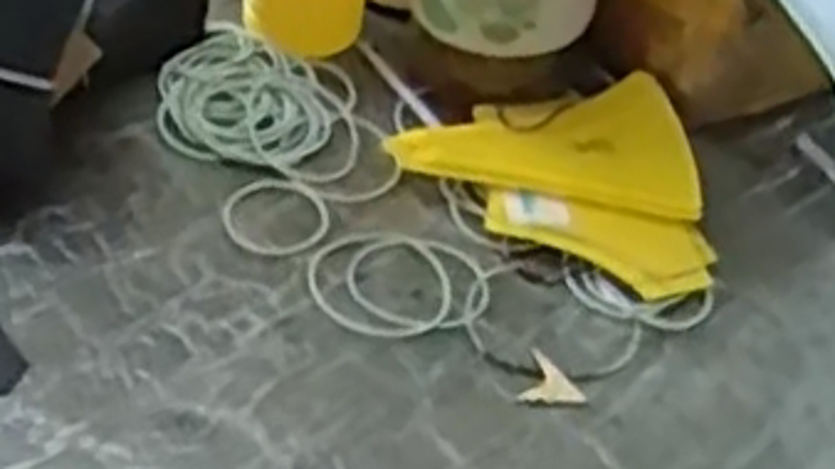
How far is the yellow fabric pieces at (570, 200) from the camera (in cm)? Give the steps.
Edges: (388, 154), (694, 154)
Real span ≈ 12.5 cm
Apparent span = 694 − 388 = 306 px
Focal length ≈ 1460 px
Depth = focal length × real span ÷ apparent span = 1460 × 12.5 ÷ 306 = 59.6 cm
